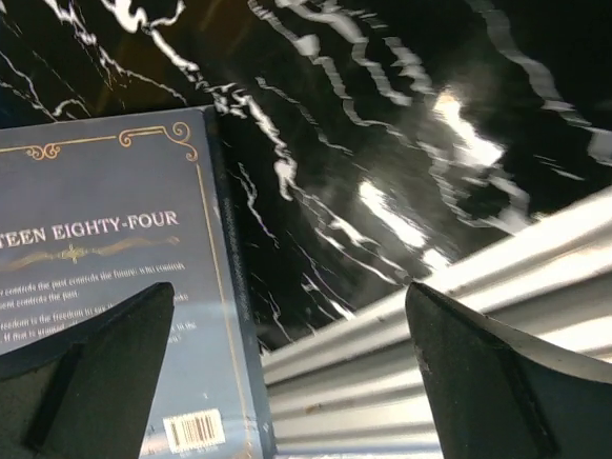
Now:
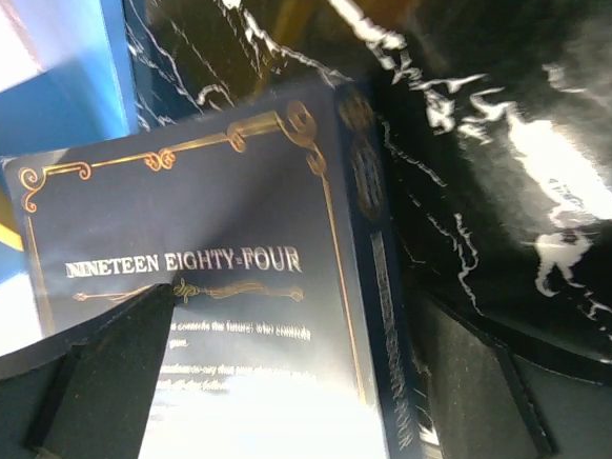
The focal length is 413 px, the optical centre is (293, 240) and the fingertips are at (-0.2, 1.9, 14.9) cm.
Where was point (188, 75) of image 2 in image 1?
[46, 92]
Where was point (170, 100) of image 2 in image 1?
[21, 114]
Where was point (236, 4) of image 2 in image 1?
[93, 42]
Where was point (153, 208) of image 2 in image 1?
[37, 190]
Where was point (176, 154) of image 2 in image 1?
[60, 146]
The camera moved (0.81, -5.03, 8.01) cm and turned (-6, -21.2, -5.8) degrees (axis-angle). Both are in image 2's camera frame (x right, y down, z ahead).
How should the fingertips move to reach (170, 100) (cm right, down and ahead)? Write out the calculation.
Same point in image 1: (21, 114)
Lens distortion: small
Corrected for the turn = (21, 114) rotated by (6, 21.2, 5.8) degrees = (212, 70)
Shift in x = 212 − 170 = 42 px
Pixels from centre = 212 − 293 = -81 px
Depth = (focal length × move right − pixels from centre × move ahead) / shift = (413 × 0.81 − (-81) × 8.01) / 42 = (334.53 − (-648.81)) / 42 = 983.34 / 42 = 23.4 cm
Right of the camera = (x − centre x) × depth / focal length = (170 − 293) × 23.4 / 413 = -7.0 cm
Down from the camera = (y − centre y) × depth / focal length = (100 − 240) × 23.4 / 413 = -7.9 cm
From the fingertips = (right, down, depth) − fingertips = (-7.0, -7.9, 23.4) − (-0.2, 1.9, 14.9) = (-6.8, -9.8, 8.5) cm
Is that point where the fingertips would close? no
